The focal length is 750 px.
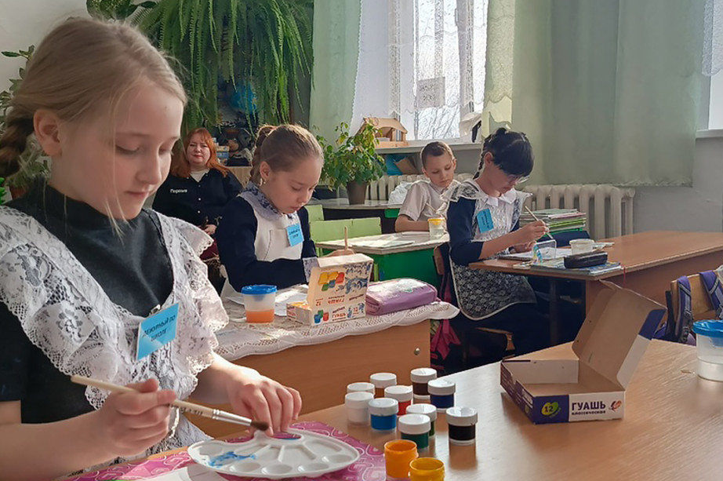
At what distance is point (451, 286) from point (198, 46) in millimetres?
3290

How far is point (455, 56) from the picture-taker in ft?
17.9

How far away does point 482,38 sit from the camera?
5208 millimetres

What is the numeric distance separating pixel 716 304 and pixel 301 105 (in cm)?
478

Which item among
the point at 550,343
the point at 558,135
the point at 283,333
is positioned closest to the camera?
the point at 283,333

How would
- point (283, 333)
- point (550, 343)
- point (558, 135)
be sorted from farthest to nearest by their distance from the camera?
point (558, 135) → point (550, 343) → point (283, 333)

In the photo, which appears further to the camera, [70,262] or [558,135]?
[558,135]

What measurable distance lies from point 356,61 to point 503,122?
168 cm

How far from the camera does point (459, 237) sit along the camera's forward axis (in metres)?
3.16

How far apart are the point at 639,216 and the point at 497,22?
1523 millimetres

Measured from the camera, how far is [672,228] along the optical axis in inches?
165

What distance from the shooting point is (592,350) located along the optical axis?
49.2 inches

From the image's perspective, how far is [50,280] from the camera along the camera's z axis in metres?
1.00

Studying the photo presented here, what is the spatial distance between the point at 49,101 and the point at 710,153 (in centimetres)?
377

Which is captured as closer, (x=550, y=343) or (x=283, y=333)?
(x=283, y=333)

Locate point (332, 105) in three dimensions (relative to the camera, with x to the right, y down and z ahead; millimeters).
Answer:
(-230, -1091, 6148)

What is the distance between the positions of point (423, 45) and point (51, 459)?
5.19 metres

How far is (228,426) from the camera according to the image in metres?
1.70

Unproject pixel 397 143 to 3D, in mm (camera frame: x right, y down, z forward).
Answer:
(285, -747, 5865)

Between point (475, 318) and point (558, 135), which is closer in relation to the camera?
point (475, 318)

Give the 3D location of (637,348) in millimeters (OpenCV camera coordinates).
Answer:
(429, 168, 1152)

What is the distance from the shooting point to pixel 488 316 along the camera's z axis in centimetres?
320

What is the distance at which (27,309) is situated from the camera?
95cm
